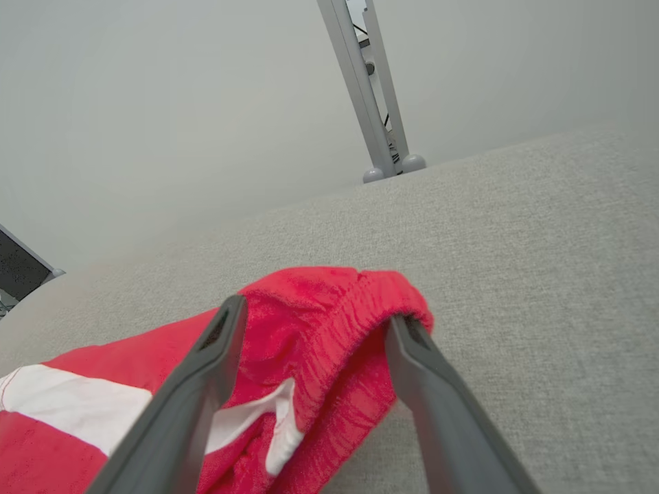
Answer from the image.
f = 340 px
Depth comparison of pixel (x=603, y=344) and pixel (x=198, y=192): the farther is pixel (x=198, y=192).
In camera coordinates, pixel (x=123, y=61) has a depth of 19.9 inches.
Pixel (x=539, y=280) is at a depth of 7.4 inches.
The distance from pixel (x=198, y=192) to pixel (x=539, y=280) is 24.6 inches.
